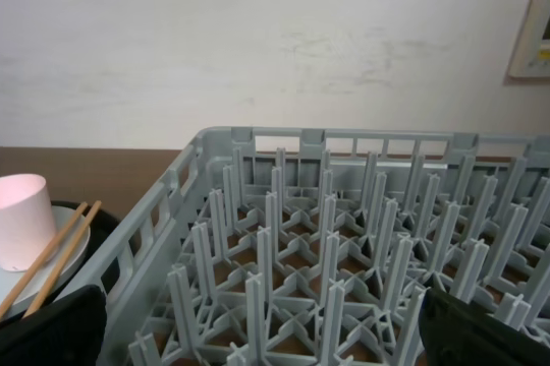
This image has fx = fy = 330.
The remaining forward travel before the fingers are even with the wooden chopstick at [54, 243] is 21.3cm.
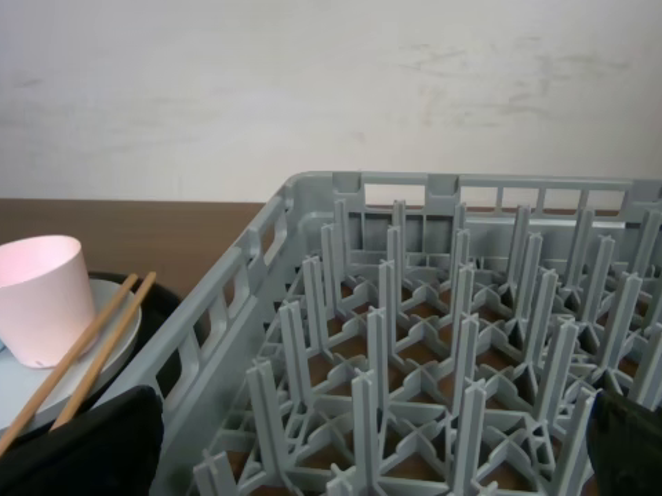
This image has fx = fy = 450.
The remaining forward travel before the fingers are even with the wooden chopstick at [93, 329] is 21.3cm.
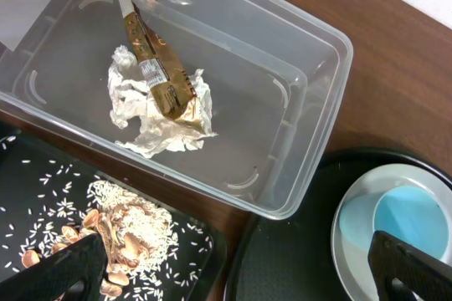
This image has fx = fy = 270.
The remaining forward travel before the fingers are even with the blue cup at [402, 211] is 15.9cm.
